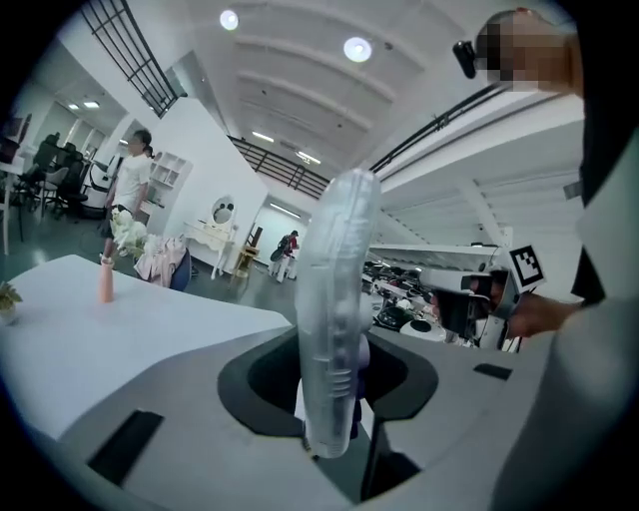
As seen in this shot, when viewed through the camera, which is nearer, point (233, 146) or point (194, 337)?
point (194, 337)

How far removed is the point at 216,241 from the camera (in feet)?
7.99

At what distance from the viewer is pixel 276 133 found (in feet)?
19.49

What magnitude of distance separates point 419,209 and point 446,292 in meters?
2.76

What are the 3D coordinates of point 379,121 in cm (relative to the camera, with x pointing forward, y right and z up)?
(376.8, 189.4, 432.6)

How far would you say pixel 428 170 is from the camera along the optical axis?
1285 millimetres

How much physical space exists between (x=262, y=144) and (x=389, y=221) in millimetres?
7177

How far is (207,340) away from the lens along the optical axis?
15.96 inches

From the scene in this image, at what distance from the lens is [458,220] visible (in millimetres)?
1967

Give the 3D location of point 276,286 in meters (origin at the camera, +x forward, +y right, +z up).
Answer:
(3.748, -1.172, -0.850)

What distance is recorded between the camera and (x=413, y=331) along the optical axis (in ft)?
3.27

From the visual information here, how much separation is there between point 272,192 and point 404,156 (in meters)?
3.96

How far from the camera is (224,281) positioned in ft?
8.33

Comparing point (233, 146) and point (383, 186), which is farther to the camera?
point (233, 146)

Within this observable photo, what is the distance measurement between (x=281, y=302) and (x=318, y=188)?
383.9 centimetres

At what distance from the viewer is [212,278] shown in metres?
2.38

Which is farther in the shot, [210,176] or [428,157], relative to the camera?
[210,176]
